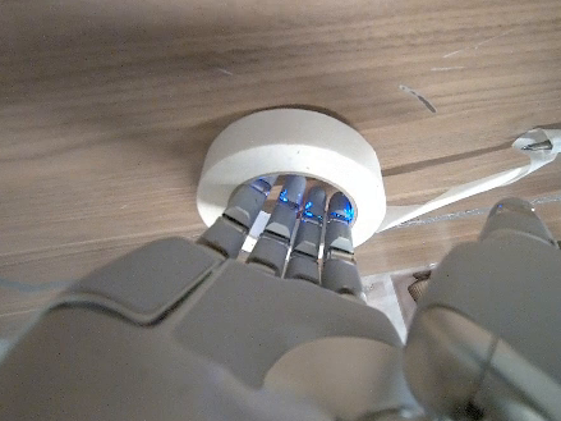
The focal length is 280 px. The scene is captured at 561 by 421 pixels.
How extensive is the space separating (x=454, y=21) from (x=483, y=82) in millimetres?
51

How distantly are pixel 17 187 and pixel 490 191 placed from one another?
38.0 cm

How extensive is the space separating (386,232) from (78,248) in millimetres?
312

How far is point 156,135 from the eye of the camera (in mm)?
160

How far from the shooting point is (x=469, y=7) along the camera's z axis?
4.38 inches

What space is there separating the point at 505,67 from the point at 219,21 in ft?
0.483

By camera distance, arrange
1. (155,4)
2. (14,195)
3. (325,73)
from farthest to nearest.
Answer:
(14,195), (325,73), (155,4)

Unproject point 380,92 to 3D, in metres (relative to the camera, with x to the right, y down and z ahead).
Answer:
(0.054, -0.058, 0.147)

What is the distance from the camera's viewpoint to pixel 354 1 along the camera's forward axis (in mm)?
108

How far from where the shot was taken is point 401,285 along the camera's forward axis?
21.53 inches

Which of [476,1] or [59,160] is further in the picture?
[59,160]

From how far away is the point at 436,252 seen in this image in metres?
0.472

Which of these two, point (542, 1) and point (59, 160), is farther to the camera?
point (59, 160)

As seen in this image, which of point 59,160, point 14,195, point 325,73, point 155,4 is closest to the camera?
point 155,4

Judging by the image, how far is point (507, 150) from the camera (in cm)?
21.1

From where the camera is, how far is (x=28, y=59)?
0.121 meters

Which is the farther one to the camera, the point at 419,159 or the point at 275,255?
the point at 419,159

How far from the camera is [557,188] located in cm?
29.9

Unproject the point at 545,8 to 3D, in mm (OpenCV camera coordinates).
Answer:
(119, -84, 113)

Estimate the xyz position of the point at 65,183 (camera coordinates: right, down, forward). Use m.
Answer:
(-0.125, -0.014, 0.189)

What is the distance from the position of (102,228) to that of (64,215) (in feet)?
0.090

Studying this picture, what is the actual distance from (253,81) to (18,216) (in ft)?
0.610

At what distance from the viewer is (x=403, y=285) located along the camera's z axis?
0.547 metres
